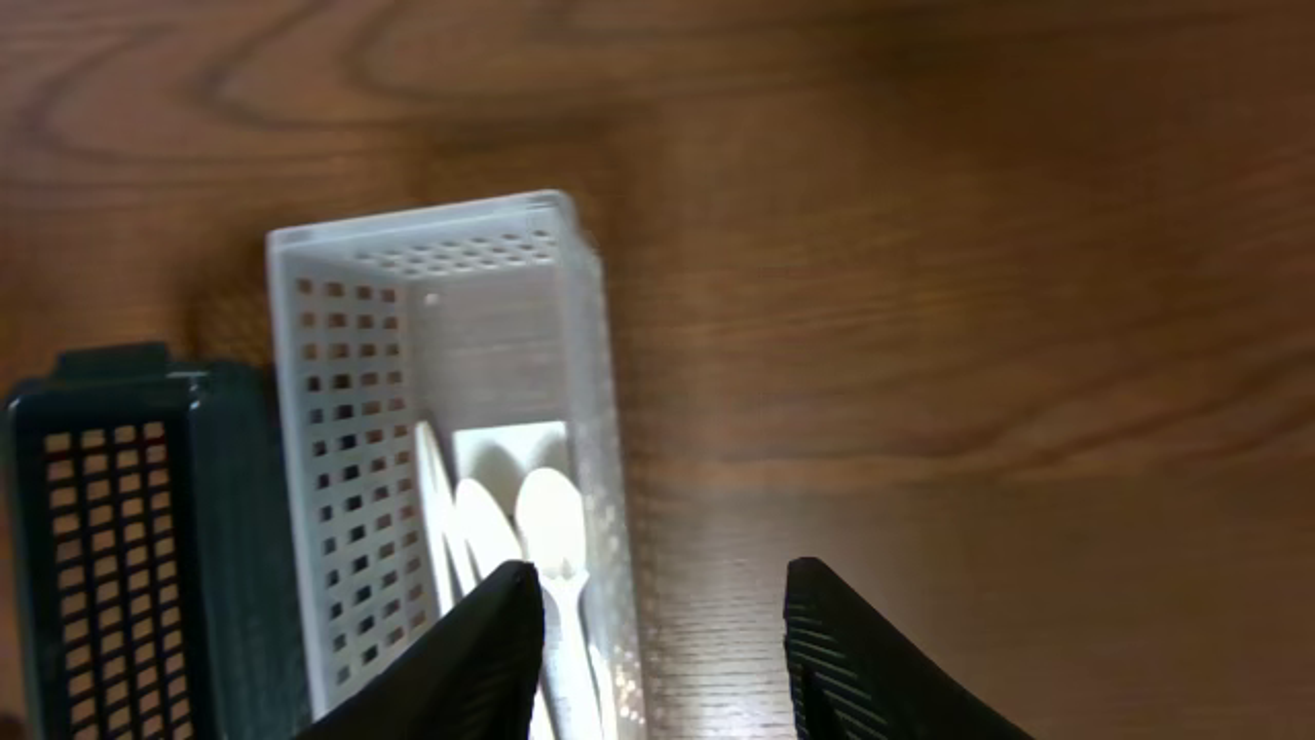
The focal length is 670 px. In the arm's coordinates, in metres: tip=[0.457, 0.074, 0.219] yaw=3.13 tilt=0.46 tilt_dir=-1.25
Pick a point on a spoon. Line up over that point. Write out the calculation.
Spoon: pixel (549, 504)
Where the gripper would land: (730, 443)
Error right in the picture ≈ -0.087 m
Error up in the picture ≈ -0.031 m
Picture right, in the arm's axes = (cos(yaw), sin(yaw)) = (cos(3.13), sin(3.13)) = (-1.000, 0.012)
Picture up, in the arm's axes = (-sin(yaw), cos(yaw)) = (-0.012, -1.000)
Move = error right · picture right + error up · picture up = -0.087 · (-1.000, 0.012) + (-0.031) · (-0.012, -1.000) = (0.087, 0.030) m
Target = tip + move = (0.457, 0.074) + (0.087, 0.030) = (0.544, 0.104) m
Length of the move = √(0.087² + 0.030²) = 0.092 m
Lined up before moving (within 0.02 m)? 0.092 ≥ 0.02, so no
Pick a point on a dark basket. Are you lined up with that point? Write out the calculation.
Dark basket: pixel (148, 514)
Where the gripper would land: (730, 443)
Error right in the picture ≈ -0.282 m
Error up in the picture ≈ -0.038 m
Picture right, in the arm's axes = (cos(yaw), sin(yaw)) = (cos(3.13), sin(3.13)) = (-1.000, 0.012)
Picture up, in the arm's axes = (-sin(yaw), cos(yaw)) = (-0.012, -1.000)
Move = error right · picture right + error up · picture up = -0.282 · (-1.000, 0.012) + (-0.038) · (-0.012, -1.000) = (0.282, 0.035) m
Target = tip + move = (0.457, 0.074) + (0.282, 0.035) = (0.739, 0.109) m
Length of the move = √(0.282² + 0.035²) = 0.284 m
Lined up (within 0.02 m)? 0.284 ≥ 0.02, so no
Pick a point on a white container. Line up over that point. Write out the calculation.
White container: pixel (440, 315)
Where the gripper would land: (730, 443)
Error right in the picture ≈ -0.147 m
Error up in the picture ≈ 0.062 m
Picture right, in the arm's axes = (cos(yaw), sin(yaw)) = (cos(3.13), sin(3.13)) = (-1.000, 0.012)
Picture up, in the arm's axes = (-sin(yaw), cos(yaw)) = (-0.012, -1.000)
Move = error right · picture right + error up · picture up = -0.147 · (-1.000, 0.012) + 0.062 · (-0.012, -1.000) = (0.146, -0.064) m
Target = tip + move = (0.457, 0.074) + (0.146, -0.064) = (0.603, 0.010) m
Length of the move = √(0.146² + (-0.064)²) = 0.159 m
Lined up before moving (within 0.02 m)? 0.159 ≥ 0.02, so no
